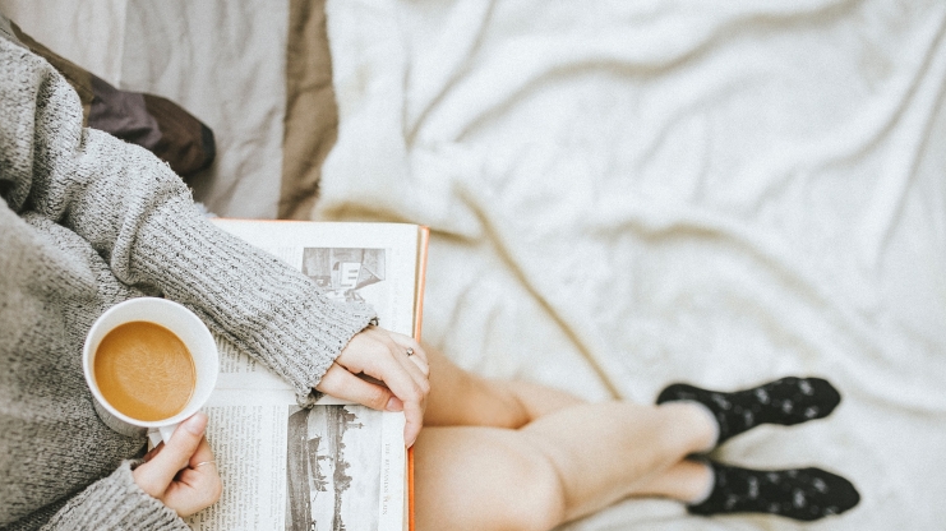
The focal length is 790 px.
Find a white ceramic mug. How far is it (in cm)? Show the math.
Position in the image: (183, 332)
Opposite edges: (141, 434), (165, 299)
Size in the image = sqrt((165 - 141)^2 + (434 - 299)^2) = 137 px
True size: about 9.4 cm
Depth = focal length * true size / size in the image = 790 * 9.4 / 137 = 54.2 cm
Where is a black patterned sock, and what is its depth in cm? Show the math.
Position in the image: (760, 403)
Opposite edges: (656, 403), (839, 401)
Size in the image = sqrt((839 - 656)^2 + (403 - 401)^2) = 183 px
True size: about 20.0 cm
Depth = focal length * true size / size in the image = 790 * 20.0 / 183 = 86.3 cm
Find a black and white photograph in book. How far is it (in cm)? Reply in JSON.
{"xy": [332, 481], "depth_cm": 61.2}
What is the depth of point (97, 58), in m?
0.820
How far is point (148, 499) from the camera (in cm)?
53.2
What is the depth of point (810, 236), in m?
0.926
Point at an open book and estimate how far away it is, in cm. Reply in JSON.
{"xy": [313, 455], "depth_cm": 61.4}
